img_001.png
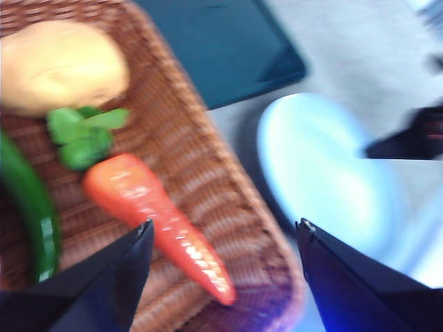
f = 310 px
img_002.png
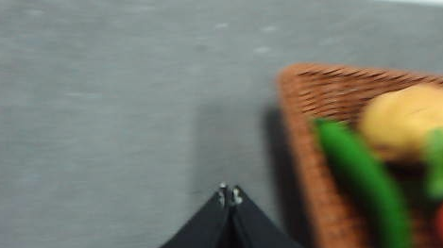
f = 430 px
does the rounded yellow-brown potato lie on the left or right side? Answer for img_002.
Right
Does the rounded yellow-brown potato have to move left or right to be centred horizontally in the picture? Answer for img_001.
Right
